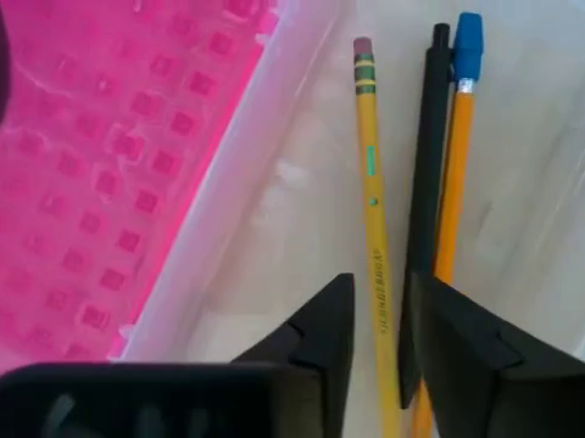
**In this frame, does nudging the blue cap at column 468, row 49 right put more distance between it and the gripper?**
yep

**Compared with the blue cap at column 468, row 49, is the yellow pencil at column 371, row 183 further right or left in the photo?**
left

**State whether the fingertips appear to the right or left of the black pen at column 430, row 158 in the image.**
left

